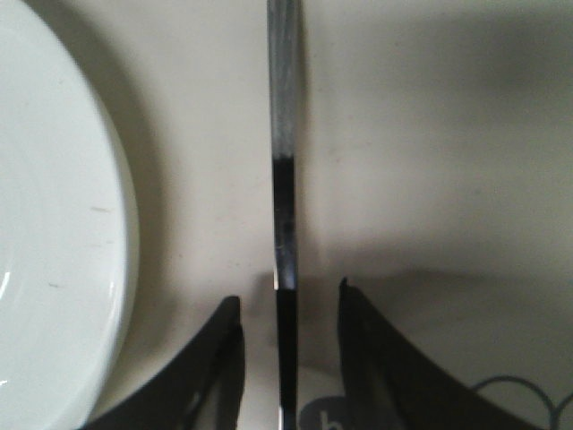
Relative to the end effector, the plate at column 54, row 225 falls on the left.
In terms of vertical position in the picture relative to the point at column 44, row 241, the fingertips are further down.
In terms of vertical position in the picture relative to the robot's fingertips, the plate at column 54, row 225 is further up.
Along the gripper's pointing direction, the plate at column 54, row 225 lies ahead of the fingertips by 3.7 cm.
